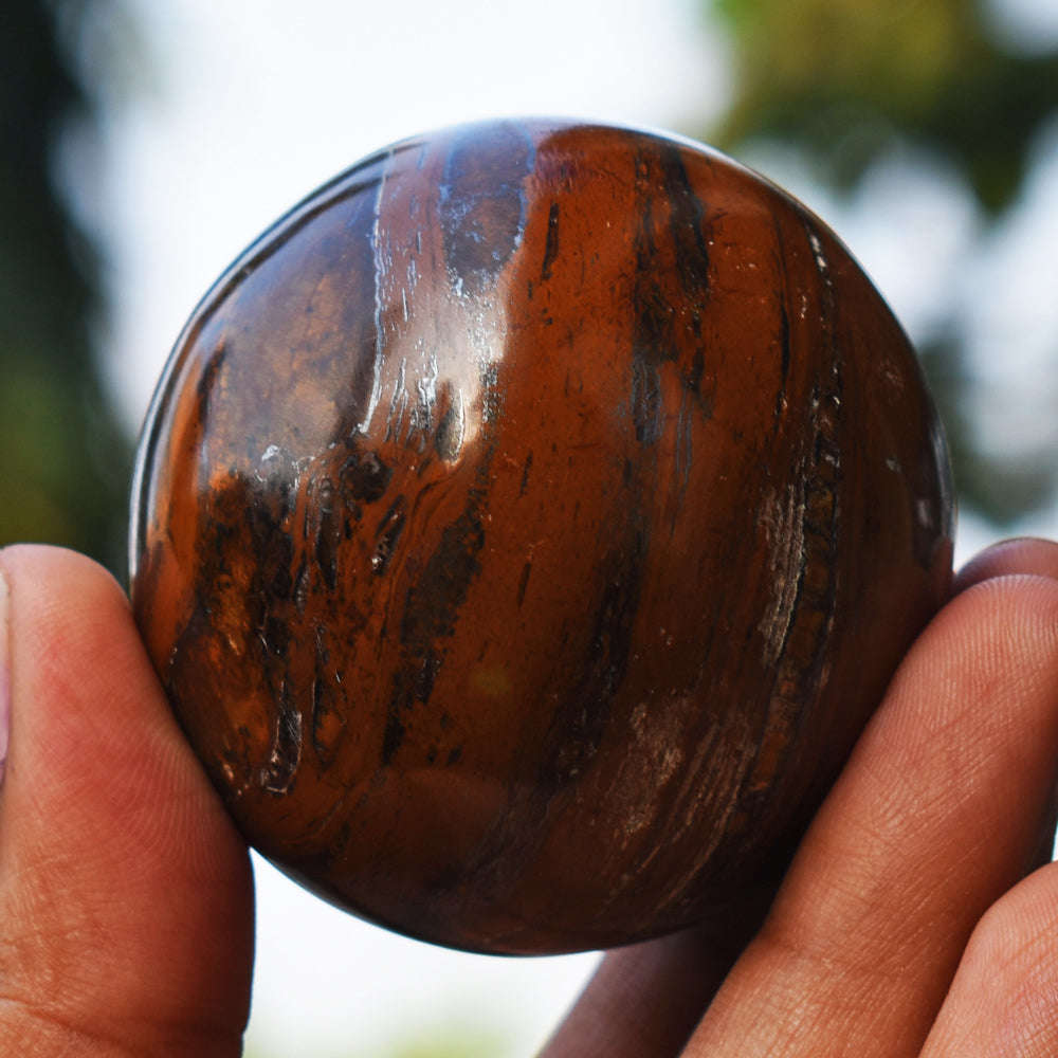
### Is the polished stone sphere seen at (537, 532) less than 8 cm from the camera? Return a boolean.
false

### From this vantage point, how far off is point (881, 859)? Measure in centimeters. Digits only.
14.6

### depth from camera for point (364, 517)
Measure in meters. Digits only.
0.137

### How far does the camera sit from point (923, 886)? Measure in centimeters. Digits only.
14.6

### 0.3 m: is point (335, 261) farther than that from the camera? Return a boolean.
false

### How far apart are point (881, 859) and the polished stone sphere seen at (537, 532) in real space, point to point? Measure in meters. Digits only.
0.038

